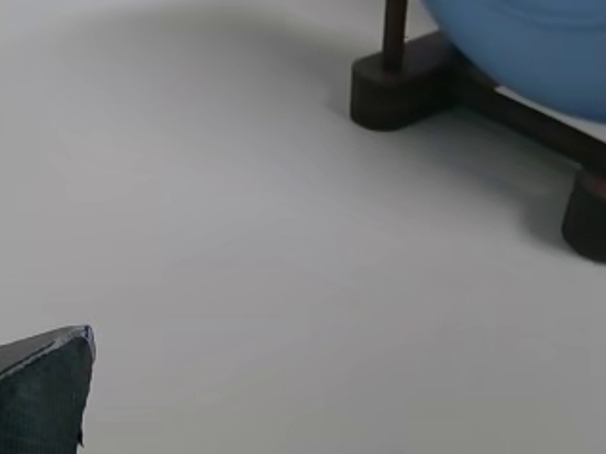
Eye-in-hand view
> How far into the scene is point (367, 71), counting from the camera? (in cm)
27.3cm
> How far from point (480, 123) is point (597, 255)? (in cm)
8.5cm
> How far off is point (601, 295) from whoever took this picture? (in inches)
8.2in
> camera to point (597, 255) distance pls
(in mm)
215mm
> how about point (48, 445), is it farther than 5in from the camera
nope
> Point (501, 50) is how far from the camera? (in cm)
23.7cm
